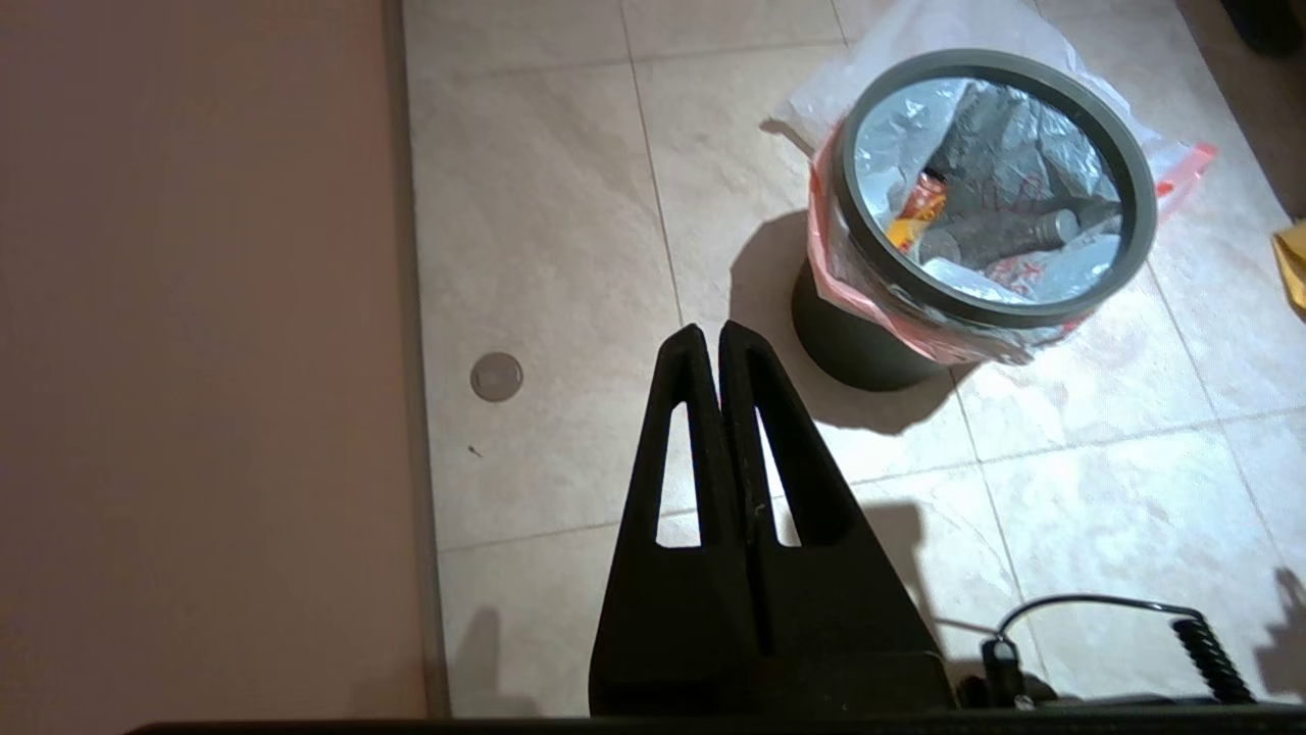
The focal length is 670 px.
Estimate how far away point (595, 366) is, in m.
0.759
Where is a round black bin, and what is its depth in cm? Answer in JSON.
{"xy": [859, 353], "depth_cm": 66.5}
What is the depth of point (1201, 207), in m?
0.838
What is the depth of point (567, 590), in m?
0.690
